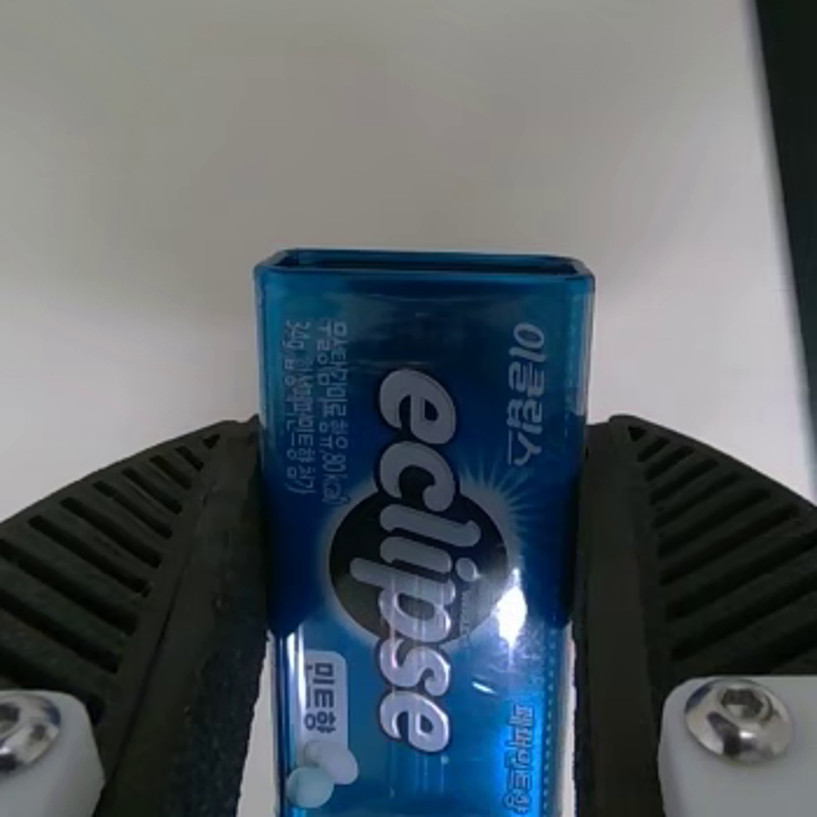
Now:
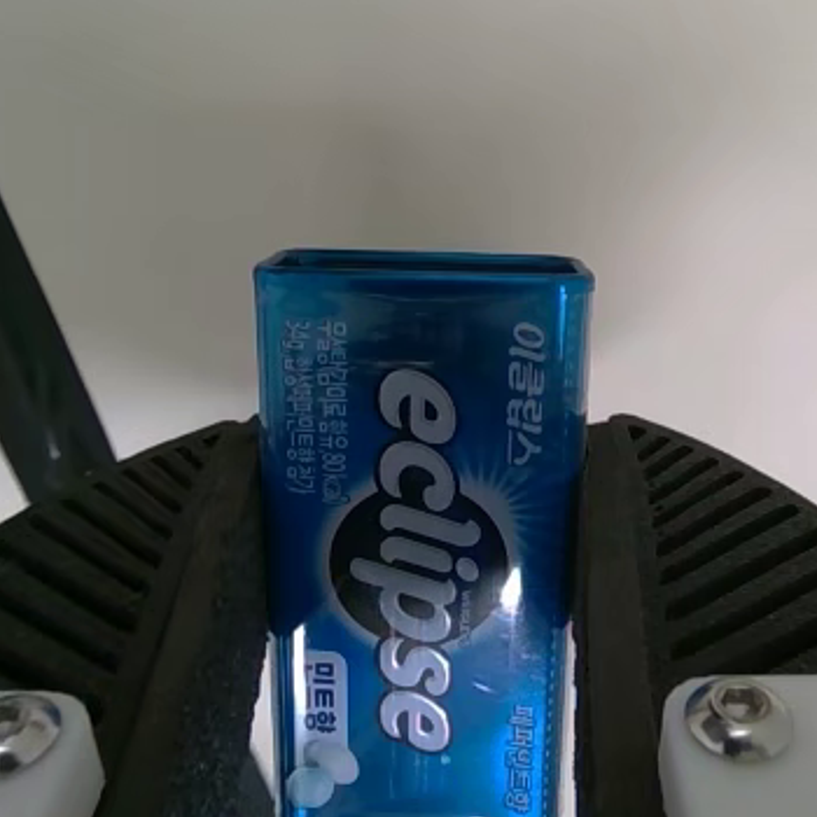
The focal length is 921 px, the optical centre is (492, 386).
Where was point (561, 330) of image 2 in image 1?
moved
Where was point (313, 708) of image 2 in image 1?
moved
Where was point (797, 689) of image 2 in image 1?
on the gripper
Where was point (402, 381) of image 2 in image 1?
moved
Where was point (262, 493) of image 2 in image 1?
on the gripper
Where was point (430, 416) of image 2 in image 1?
moved
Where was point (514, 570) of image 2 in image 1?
moved
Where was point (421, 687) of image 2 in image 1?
moved
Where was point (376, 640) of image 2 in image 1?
moved
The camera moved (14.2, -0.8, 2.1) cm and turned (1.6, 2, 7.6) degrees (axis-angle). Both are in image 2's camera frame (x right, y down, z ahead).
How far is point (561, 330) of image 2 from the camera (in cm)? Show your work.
In image 1: it moved, so can't triangulate
Depth by eye ≈ 10.3 cm
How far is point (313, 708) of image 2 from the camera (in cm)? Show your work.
In image 1: it moved, so can't triangulate
Depth by eye ≈ 11.1 cm
